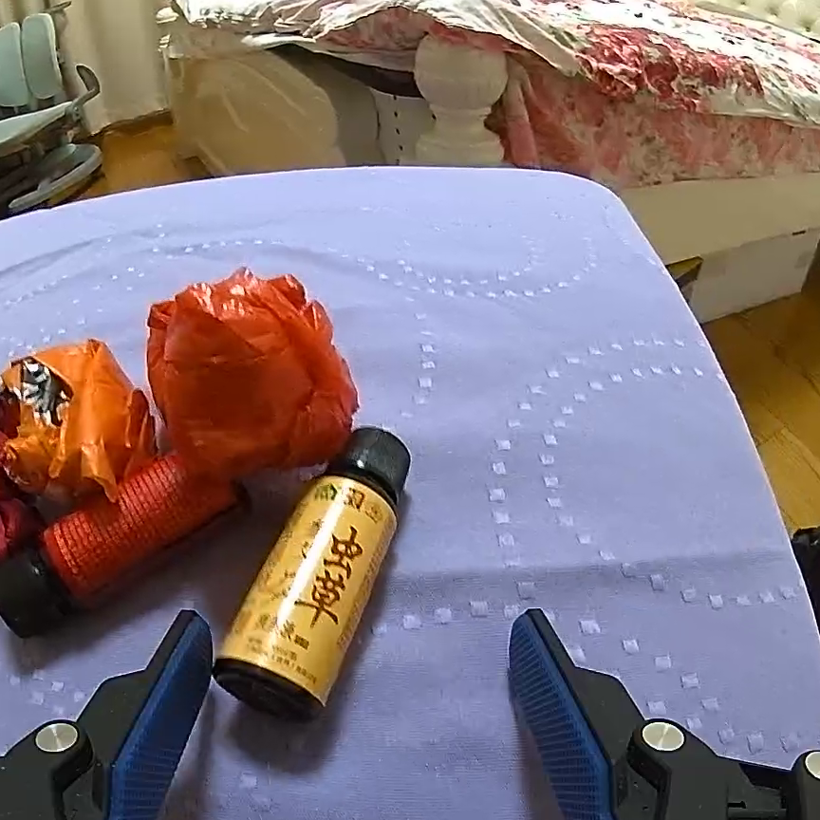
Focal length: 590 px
Left/right direction to push the red bottle at pixel (120, 543) to the yellow bottle at pixel (309, 586): right.
For the yellow bottle at pixel (309, 586) versus the orange bags at pixel (248, 372) in the camera frame, the vertical direction is down.
the on-screen vertical direction for getting the orange bags at pixel (248, 372) to the red bottle at pixel (120, 543) is down
To be in the horizontal centre of the wrist-camera image, the orange bags at pixel (248, 372) would need to be nudged to the right.
